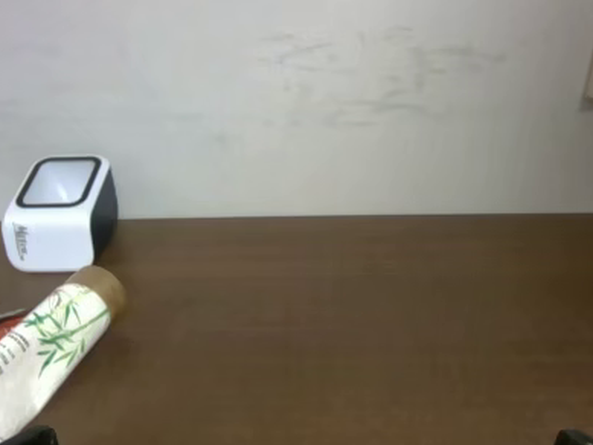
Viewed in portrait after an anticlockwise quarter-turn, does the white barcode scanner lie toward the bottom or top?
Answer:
bottom
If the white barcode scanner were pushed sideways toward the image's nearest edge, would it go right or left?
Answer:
left
